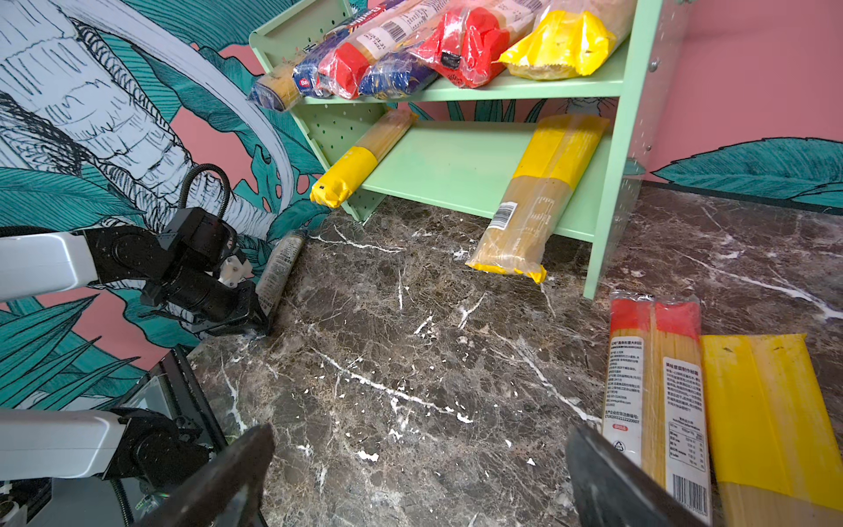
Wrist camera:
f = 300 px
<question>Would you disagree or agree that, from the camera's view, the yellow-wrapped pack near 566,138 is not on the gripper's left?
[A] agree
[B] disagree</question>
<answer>A</answer>
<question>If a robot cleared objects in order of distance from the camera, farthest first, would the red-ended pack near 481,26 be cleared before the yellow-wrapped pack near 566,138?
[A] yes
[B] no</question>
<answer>B</answer>
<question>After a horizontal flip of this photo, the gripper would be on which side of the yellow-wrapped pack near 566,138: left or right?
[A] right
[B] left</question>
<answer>A</answer>
